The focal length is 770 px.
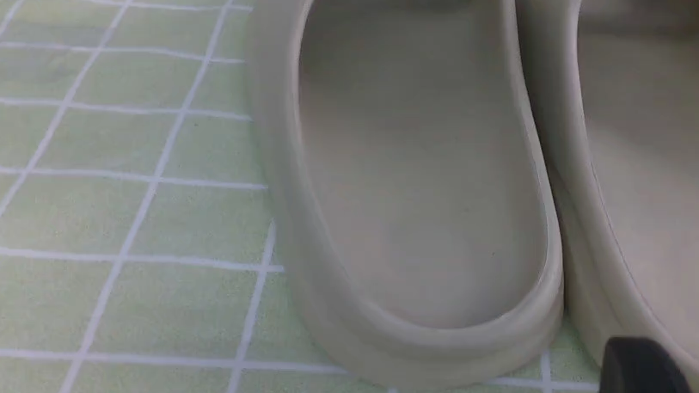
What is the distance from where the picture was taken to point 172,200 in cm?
31.7

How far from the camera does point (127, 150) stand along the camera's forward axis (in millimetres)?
343

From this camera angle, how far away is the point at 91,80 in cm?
38.3

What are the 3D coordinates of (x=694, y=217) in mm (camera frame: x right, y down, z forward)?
(121, 7, 263)

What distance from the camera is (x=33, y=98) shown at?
1.231 ft

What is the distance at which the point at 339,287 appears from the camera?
23.2 cm

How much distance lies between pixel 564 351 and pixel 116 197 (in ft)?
0.608

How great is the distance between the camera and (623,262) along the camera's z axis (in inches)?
8.93

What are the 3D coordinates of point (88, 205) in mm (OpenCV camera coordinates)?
(-102, 4, 318)

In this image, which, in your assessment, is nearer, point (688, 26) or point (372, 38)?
point (688, 26)

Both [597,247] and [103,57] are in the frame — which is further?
[103,57]

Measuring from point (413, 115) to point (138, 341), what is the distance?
0.445 feet

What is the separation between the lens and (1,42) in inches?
16.26

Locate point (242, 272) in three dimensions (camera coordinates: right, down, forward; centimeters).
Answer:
(-3.8, 2.7, 28.6)

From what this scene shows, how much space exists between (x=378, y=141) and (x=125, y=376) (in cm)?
12.6

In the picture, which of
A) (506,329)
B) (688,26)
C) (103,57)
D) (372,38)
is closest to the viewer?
(506,329)

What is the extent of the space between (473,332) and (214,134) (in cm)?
16.9

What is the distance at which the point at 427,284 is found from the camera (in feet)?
0.836

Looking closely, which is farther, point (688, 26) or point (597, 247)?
point (688, 26)

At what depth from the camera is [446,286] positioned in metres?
0.253

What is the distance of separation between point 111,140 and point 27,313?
0.307 ft

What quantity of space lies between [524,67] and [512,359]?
116 mm

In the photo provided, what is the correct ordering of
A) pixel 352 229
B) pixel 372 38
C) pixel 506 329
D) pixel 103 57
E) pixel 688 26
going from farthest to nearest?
pixel 103 57, pixel 372 38, pixel 688 26, pixel 352 229, pixel 506 329
